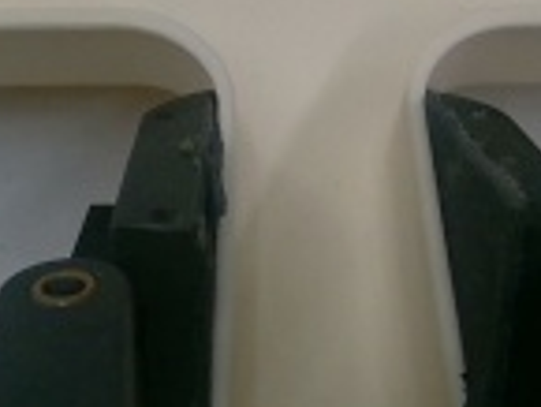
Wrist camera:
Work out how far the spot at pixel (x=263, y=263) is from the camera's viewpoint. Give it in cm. roughly 9.9 cm
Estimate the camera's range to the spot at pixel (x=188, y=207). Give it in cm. roughly 7.5 cm
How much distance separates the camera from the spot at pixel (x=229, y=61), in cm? roughly 11.4 cm
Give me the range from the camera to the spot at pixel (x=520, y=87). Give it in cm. roughly 12.2 cm
